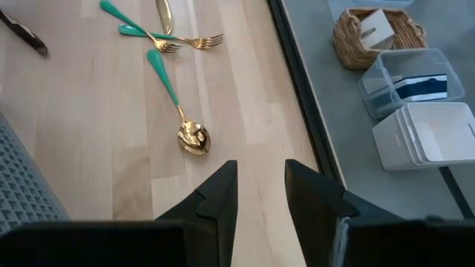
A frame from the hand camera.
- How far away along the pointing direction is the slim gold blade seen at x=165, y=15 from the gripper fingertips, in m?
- 0.373 m
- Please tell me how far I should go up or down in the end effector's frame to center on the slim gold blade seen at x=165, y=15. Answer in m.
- 0.099 m up
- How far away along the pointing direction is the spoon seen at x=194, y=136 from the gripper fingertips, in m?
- 0.214 m
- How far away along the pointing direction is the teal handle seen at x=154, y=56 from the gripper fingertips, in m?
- 0.307 m
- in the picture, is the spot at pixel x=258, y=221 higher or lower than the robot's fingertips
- Lower
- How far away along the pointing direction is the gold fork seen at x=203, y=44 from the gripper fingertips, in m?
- 0.343 m
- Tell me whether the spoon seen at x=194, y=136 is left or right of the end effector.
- Left
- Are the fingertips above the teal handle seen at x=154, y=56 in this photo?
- No
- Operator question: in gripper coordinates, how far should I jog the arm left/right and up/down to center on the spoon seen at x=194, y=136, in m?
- 0.069 m left; 0.066 m down
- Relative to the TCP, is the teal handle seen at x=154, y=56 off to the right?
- No
